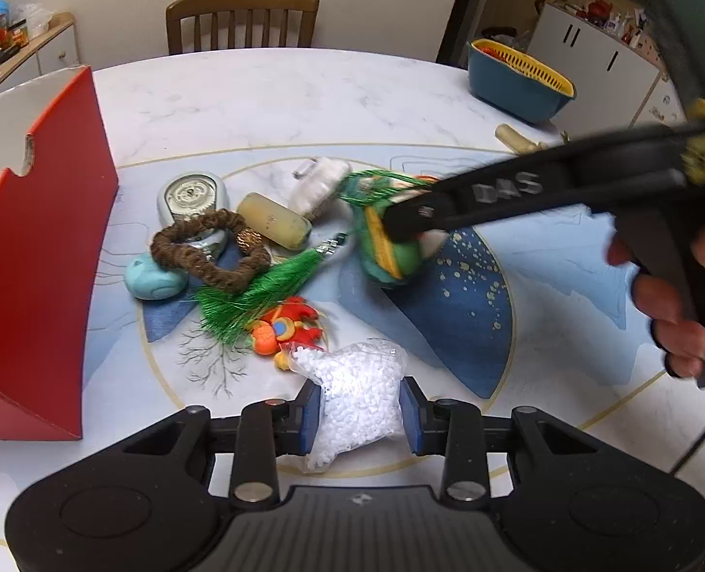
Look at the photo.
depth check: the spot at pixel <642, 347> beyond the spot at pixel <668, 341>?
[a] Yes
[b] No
a
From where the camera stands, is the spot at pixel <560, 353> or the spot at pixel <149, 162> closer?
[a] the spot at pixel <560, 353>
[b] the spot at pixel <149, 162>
a
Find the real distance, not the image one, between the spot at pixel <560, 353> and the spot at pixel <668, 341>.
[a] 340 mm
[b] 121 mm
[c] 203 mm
b
